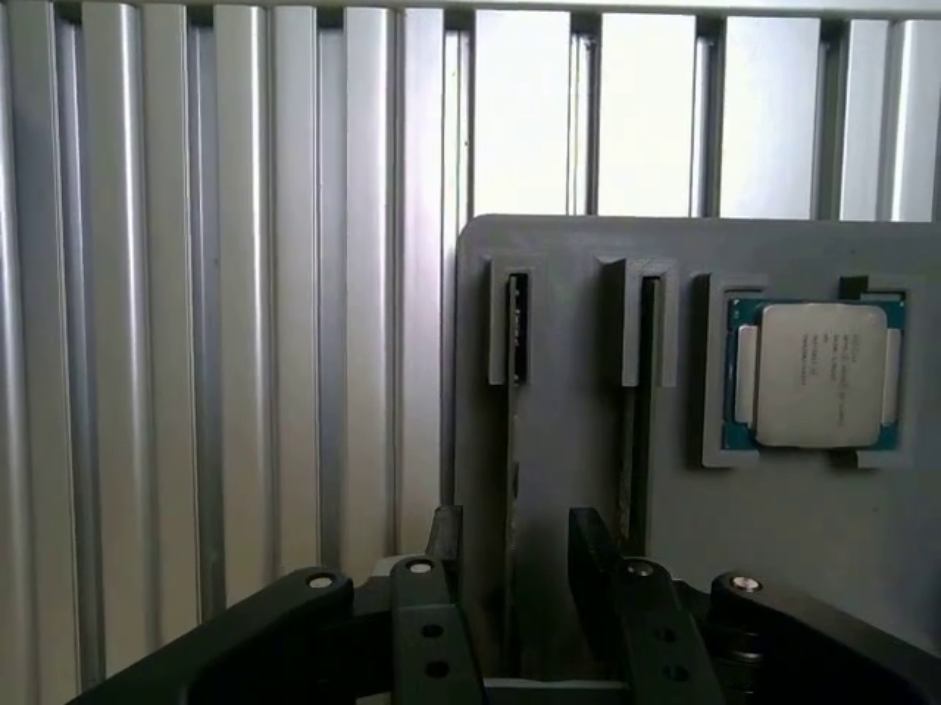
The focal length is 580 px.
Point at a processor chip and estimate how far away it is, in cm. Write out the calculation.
Location: (812, 366)
Edge pixels: (729, 373), (897, 376)
Apparent size = sqrt((897 - 729)**2 + (376 - 373)**2) = 168 px
Real size ~ 5.0 cm
Distance from the camera = focal length * real size / apparent size = 580 * 5.0 / 168 = 17.3 cm
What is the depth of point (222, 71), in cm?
18.2
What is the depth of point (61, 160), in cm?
18.2
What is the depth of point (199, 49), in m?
0.184
